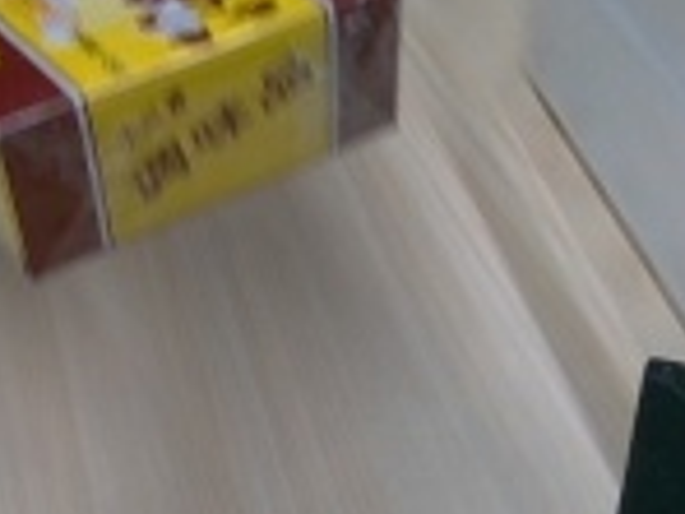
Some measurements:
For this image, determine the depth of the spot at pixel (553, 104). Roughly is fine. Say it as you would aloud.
Twenty-eight centimetres.
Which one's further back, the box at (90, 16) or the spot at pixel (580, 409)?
The spot at pixel (580, 409).
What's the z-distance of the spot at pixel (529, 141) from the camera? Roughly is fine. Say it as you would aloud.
Twenty-eight centimetres.
